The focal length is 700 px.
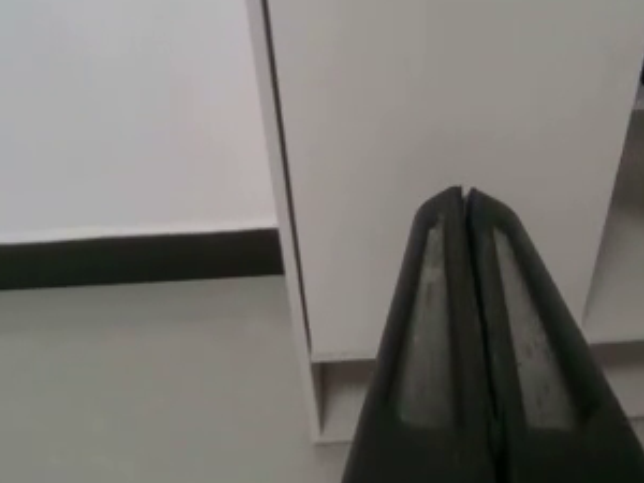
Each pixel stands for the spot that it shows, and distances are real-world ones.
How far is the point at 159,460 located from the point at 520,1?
1.940 feet

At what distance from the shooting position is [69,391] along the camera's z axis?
0.842 metres

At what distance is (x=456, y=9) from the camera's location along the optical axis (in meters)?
0.430

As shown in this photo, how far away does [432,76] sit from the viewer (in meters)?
0.459

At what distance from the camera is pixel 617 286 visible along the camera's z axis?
0.694 meters

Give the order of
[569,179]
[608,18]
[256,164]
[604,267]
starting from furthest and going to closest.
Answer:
[256,164], [604,267], [569,179], [608,18]

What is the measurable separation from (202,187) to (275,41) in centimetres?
45.0

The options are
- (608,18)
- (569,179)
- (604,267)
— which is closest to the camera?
(608,18)

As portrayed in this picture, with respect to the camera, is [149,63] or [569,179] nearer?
[569,179]

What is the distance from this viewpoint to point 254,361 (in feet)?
2.778

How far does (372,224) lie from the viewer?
53.9 cm

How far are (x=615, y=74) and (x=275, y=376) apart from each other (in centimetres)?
52.3

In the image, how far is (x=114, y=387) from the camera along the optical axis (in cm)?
83.9

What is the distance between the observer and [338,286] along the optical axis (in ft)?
1.904

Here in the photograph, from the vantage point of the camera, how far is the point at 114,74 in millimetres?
776

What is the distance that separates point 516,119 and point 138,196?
530mm

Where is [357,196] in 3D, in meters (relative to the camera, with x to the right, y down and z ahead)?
(0.027, -0.033, 0.520)

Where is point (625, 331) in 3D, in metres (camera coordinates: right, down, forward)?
(0.295, 0.088, 0.651)

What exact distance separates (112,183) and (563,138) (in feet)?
1.835

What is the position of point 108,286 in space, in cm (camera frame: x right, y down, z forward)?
(-27.3, 5.8, 95.1)

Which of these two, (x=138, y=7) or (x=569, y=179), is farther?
(x=138, y=7)

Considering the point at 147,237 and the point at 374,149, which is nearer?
the point at 374,149

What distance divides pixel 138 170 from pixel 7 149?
141 millimetres
